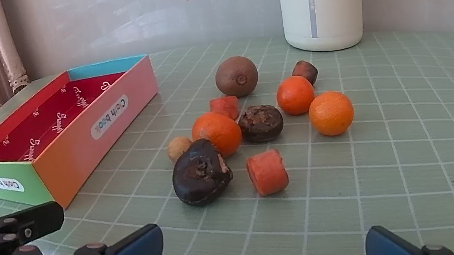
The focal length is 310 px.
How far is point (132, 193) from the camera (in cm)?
24.7
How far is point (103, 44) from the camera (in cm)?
61.3
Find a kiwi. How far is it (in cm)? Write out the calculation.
Pixel: (236, 77)
Endpoints: (215, 76), (257, 76)
Apparent span = 257 − 215 = 42 px
Physical span ≈ 4.8 cm
Depth = focal length × physical span / apparent span = 310 × 4.8 / 42 = 35.4 cm
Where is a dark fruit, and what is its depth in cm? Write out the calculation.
Pixel: (201, 174)
Endpoints: (179, 198), (220, 154)
Apparent span = √((220 − 179)² + (198 − 154)²) = 60 px
Physical span ≈ 4.4 cm
Depth = focal length × physical span / apparent span = 310 × 4.4 / 60 = 22.7 cm
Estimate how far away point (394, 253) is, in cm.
9.9
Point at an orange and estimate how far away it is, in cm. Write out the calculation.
Pixel: (332, 112)
Endpoints: (309, 113), (353, 113)
Apparent span = 353 − 309 = 44 px
Physical span ≈ 3.7 cm
Depth = focal length × physical span / apparent span = 310 × 3.7 / 44 = 26.1 cm
